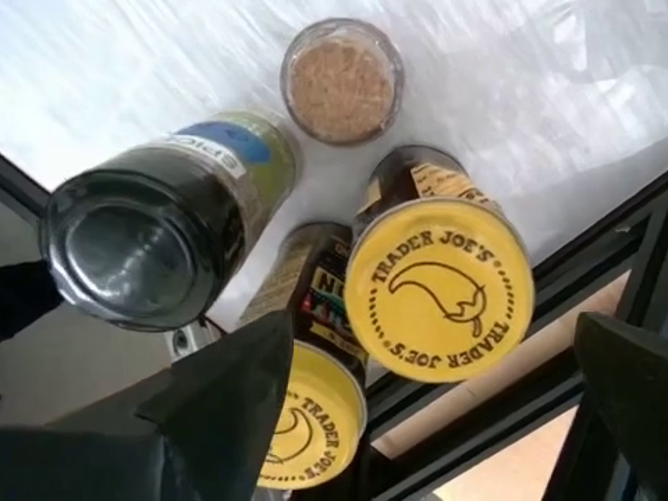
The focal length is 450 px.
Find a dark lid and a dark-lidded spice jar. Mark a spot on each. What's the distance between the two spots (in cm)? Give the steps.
Dark lid: at (130, 249), depth ≈ 10.6 cm
Dark-lidded spice jar: at (153, 223), depth ≈ 10.4 cm
Difference across the image ≈ 0.9 cm
Depth difference = 10.6 − 10.4 = 0.2 cm
Distance = √(difference across the image² + depth difference²) = √(0.9² + 0.2²) = 0.9 cm
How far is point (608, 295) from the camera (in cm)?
22.3
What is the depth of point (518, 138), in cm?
20.0
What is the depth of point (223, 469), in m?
0.07
